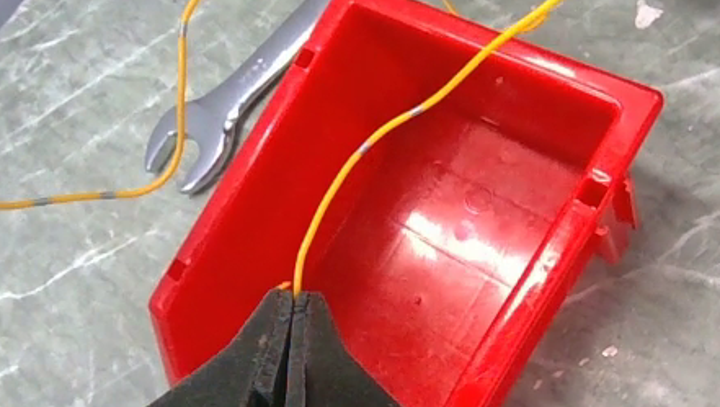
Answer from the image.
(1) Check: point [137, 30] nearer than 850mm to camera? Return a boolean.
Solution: true
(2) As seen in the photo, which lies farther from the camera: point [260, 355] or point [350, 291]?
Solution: point [350, 291]
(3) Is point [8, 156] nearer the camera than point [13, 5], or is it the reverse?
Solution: point [8, 156]
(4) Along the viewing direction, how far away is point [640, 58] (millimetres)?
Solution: 290mm
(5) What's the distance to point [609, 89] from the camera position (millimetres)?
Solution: 210mm
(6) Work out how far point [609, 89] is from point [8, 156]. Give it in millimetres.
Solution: 355mm
